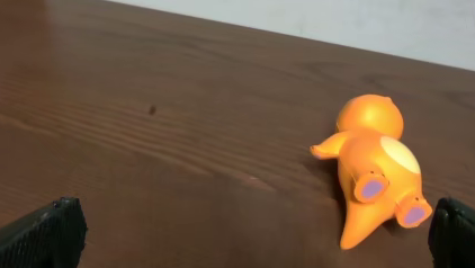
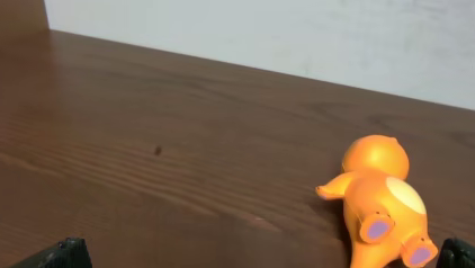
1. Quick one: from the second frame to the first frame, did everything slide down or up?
up
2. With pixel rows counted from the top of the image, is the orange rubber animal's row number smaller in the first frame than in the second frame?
yes
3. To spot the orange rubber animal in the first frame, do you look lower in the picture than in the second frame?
no
